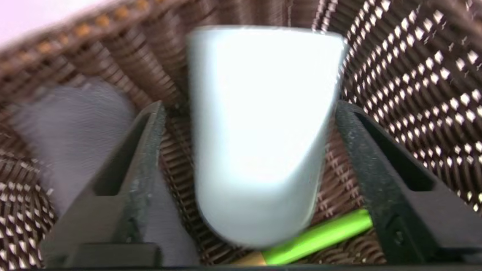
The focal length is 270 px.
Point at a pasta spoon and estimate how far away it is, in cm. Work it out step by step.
Location: (319, 237)
Edge pixels: (299, 236), (307, 255)
Apparent size = sqrt((307 - 299)^2 + (255 - 236)^2) = 21 px
Real size: about 1.3 cm
Distance = focal length * real size / apparent size = 270 * 1.3 / 21 = 16.7 cm
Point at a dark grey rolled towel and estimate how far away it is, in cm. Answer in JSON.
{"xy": [74, 136], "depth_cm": 14.8}
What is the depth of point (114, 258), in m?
0.06
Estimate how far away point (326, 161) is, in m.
0.19
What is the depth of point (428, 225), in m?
0.07
